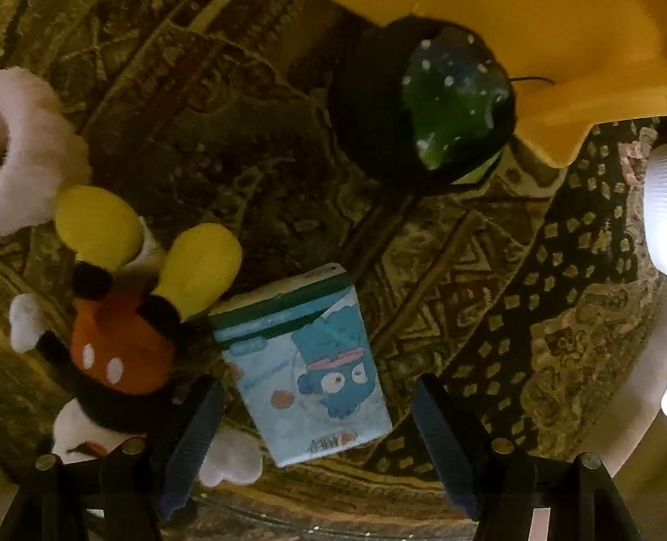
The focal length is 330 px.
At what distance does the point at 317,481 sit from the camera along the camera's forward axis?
0.171 meters

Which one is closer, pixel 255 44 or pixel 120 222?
pixel 120 222

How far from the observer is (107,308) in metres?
0.096

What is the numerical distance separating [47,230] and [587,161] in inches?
11.80

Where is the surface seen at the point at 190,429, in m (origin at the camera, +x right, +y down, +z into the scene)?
(-0.040, 0.045, 0.080)

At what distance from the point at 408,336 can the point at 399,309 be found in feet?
0.050

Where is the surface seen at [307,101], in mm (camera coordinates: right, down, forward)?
(-11, -72, 127)

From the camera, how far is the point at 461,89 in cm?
7.9

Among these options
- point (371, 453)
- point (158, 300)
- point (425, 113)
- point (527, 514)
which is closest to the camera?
point (527, 514)

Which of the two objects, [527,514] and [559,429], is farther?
[559,429]

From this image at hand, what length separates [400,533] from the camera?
0.638 feet

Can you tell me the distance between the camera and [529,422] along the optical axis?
18.1cm

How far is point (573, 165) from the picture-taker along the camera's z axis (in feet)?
0.475

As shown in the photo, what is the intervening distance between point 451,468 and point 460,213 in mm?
109

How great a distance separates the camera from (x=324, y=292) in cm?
11.9

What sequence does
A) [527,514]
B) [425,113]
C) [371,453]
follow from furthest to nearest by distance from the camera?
[371,453] → [425,113] → [527,514]

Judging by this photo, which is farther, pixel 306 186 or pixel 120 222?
pixel 306 186

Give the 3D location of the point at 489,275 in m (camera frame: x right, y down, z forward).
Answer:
(0.078, 0.002, 0.152)

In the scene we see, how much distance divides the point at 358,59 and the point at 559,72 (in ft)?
0.238

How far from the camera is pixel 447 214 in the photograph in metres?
0.143

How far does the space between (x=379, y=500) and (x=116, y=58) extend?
11.81 inches

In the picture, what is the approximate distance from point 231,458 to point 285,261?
0.084 meters

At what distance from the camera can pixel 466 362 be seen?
16.2 cm
